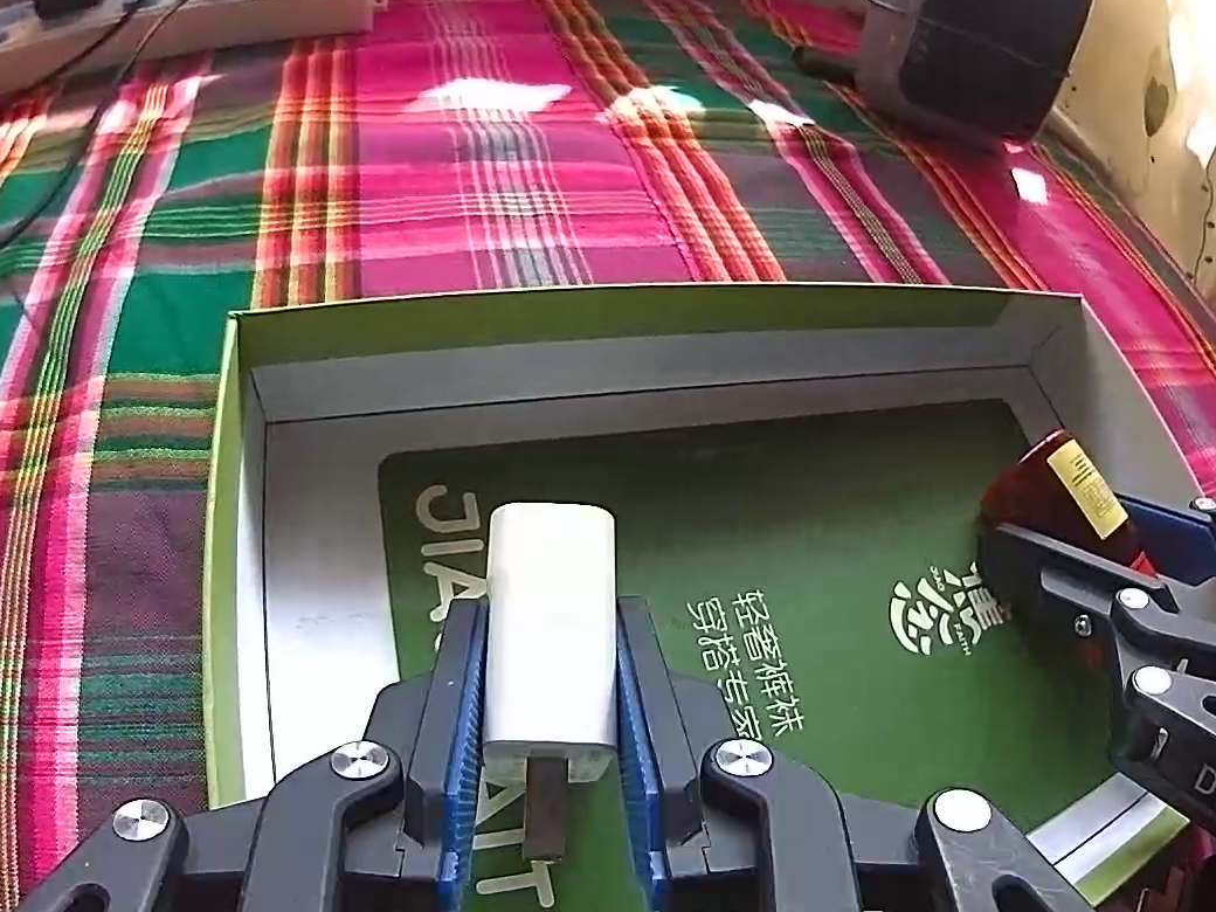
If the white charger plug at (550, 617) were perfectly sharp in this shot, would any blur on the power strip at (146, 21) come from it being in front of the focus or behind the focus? Behind the focus.
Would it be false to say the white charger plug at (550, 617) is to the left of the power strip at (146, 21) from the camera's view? Yes.
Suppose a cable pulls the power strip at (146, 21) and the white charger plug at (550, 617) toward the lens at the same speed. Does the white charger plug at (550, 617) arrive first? Yes.
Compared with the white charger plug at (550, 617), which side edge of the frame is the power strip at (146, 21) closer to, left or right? Left.
